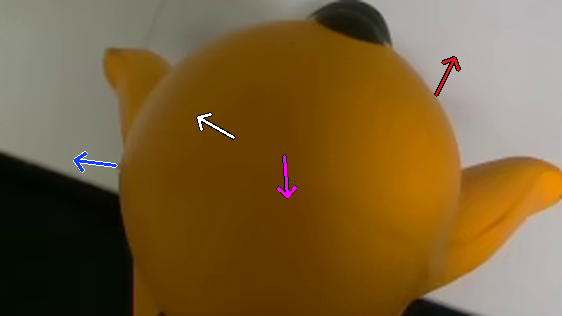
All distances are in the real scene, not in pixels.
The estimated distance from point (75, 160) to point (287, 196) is 0.17 meters.
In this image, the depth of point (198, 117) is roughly 0.08 meters.
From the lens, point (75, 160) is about 0.23 meters away.
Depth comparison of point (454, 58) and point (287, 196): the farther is point (454, 58).
